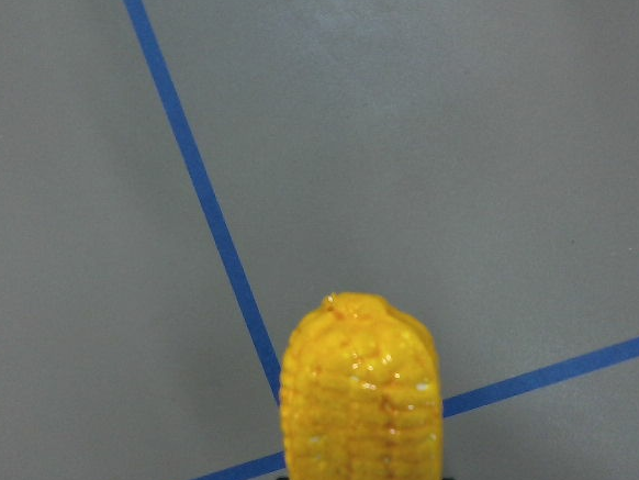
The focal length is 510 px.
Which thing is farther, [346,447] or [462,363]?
[462,363]

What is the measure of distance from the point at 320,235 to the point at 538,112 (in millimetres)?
133

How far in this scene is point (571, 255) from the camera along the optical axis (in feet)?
0.881

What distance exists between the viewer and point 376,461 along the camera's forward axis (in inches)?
5.20

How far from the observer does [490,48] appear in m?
0.263

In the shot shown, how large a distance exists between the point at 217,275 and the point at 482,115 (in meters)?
0.171

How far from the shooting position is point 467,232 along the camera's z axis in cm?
27.4

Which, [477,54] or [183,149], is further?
[183,149]

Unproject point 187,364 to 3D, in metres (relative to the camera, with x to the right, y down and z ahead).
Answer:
(-0.078, 0.073, 0.301)

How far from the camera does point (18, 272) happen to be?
309 millimetres

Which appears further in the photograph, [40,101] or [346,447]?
[40,101]

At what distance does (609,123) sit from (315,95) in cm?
15.4

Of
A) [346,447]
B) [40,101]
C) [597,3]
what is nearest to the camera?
[346,447]

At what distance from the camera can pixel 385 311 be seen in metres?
0.152

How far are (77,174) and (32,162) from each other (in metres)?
0.030

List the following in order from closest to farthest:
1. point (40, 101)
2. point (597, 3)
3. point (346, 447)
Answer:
1. point (346, 447)
2. point (597, 3)
3. point (40, 101)

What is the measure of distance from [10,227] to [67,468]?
0.502ft

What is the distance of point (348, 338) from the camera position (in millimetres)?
140

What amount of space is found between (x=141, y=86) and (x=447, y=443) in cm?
26.7

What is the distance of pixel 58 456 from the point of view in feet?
1.042

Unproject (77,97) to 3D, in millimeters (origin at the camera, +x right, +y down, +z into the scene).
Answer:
(-141, -83, 293)

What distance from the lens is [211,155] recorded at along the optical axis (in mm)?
287

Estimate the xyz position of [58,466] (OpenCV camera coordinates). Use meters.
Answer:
(-0.163, 0.141, 0.318)
